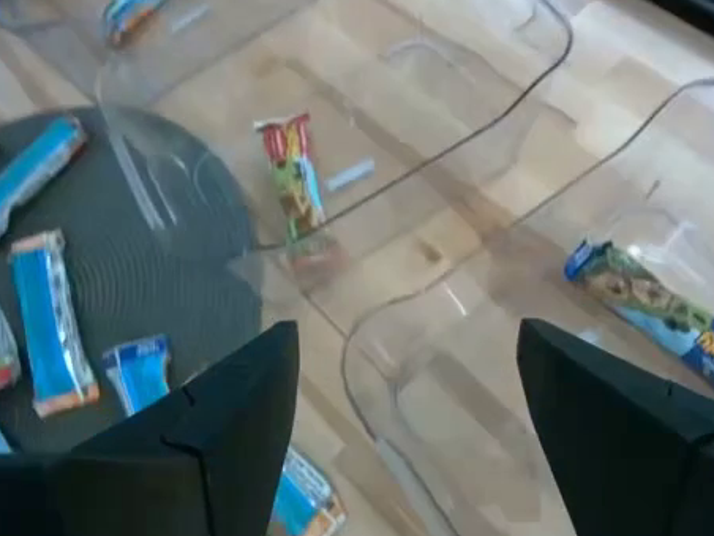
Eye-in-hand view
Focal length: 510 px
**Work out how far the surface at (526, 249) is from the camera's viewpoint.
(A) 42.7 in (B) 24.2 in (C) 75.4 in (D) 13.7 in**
D

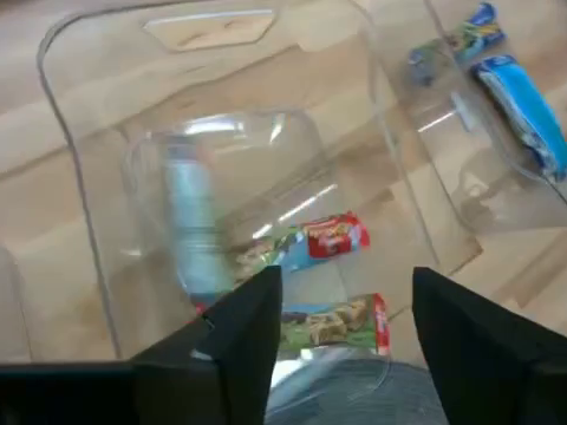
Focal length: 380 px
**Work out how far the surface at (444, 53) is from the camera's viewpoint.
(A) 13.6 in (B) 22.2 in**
A

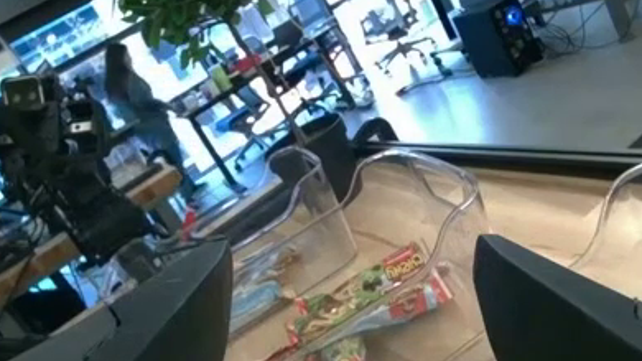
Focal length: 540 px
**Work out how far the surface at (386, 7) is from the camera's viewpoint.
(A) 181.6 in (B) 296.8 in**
A

